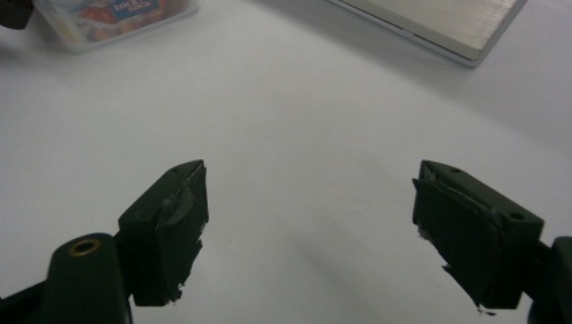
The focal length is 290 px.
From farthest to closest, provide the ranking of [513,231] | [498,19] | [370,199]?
[498,19]
[370,199]
[513,231]

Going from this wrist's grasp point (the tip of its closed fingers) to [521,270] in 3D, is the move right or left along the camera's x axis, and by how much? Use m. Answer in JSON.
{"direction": "right", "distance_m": 0.045}

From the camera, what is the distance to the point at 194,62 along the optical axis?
227mm

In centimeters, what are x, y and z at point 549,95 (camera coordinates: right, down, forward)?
(19.0, -4.9, 20.9)

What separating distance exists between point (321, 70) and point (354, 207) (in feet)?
0.360

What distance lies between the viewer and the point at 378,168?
0.179 m

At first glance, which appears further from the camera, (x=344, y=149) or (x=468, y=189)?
(x=344, y=149)

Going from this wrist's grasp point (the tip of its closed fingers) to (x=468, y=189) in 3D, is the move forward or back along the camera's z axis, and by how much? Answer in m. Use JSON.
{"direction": "back", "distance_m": 0.036}

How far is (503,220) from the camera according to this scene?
6.6cm

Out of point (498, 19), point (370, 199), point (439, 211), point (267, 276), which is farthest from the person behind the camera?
point (498, 19)

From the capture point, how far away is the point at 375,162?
181mm

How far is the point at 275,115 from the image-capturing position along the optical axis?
0.200 m

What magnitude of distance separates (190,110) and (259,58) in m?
0.069

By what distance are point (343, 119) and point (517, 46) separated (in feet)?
0.541

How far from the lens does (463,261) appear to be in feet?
0.254

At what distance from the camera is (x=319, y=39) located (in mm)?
238

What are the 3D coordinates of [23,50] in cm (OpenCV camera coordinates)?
(-20.6, -8.9, 23.0)

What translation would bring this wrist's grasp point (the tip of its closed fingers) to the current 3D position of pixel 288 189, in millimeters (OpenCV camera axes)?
(-7, 8, 60)

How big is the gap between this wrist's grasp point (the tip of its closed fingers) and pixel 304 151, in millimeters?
75

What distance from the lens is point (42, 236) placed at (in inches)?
6.24

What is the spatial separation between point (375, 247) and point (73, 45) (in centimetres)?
26.3

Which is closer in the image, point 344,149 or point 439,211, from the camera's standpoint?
point 439,211

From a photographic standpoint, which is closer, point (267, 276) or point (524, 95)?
point (267, 276)

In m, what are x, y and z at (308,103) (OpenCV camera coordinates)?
(0.016, -0.042, 0.205)

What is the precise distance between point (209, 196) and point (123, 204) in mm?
50

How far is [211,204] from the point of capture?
6.62 inches

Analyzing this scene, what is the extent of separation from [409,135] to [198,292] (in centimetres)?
15.6
